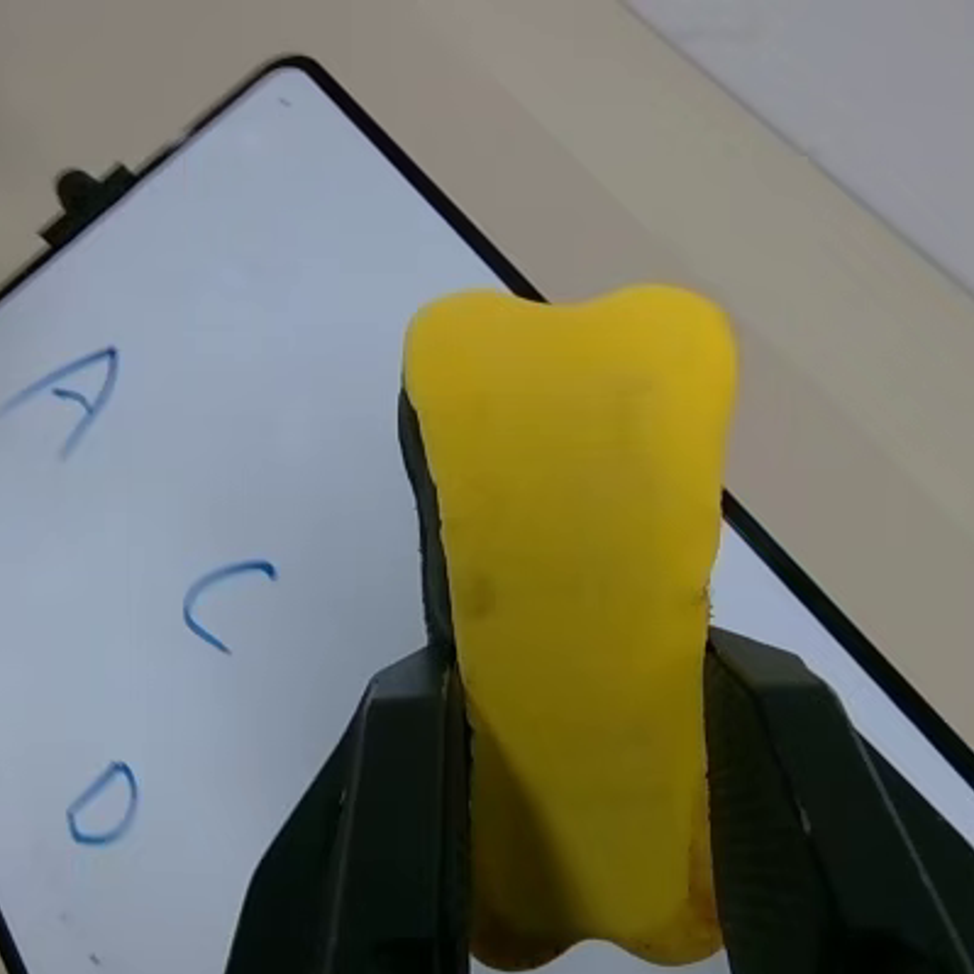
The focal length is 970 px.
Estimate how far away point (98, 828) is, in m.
0.230
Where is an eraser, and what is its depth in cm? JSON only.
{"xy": [574, 635], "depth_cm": 8.9}
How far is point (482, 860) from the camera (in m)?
0.088
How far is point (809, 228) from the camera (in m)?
0.280
